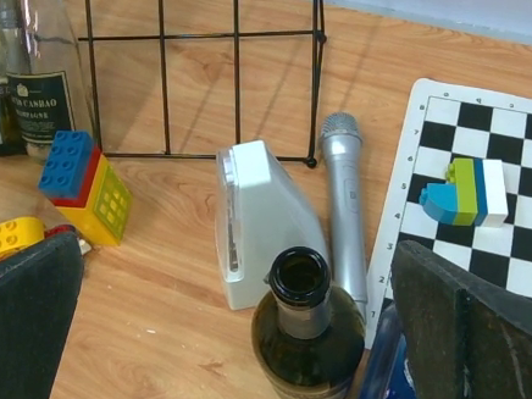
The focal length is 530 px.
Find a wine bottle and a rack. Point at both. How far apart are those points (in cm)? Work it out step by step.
Wine bottle: pixel (308, 322), depth: about 26.8 cm
Rack: pixel (315, 70), depth: about 63.1 cm
Offset in the image plane: about 21.2 cm
Depth offset = 63.1 - 26.8 = 36.3 cm
Total distance = sqrt(offset in the image plane^2 + depth offset^2) = sqrt(21.2^2 + 36.3^2) = 42.0 cm
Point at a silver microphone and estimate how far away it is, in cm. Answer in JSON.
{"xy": [341, 136], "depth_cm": 57.1}
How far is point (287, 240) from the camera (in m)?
0.443
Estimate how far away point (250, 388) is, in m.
0.495
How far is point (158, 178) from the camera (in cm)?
62.3
